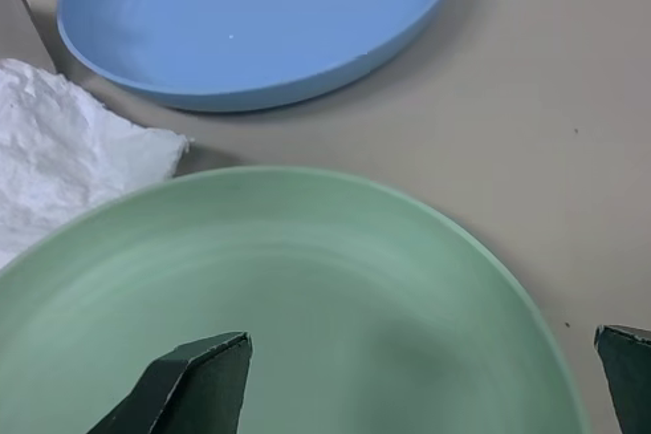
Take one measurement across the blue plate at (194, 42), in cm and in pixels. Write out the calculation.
Physical size ≈ 14.7 cm
Edge pixels: (66, 42), (407, 42)
Size in pixels = 407 - 66 = 341 px
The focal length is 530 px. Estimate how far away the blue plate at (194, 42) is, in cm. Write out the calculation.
Depth = focal length × physical size / size in pixels = 530 × 14.7 / 341 = 22.8 cm
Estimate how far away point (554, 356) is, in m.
0.142
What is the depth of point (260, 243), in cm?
18.8
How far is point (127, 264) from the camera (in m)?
0.181
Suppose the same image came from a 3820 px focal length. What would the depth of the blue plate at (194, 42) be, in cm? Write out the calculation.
Depth = focal length × physical size / size in pixels = 3820 × 14.7 / 341 = 164.7 cm
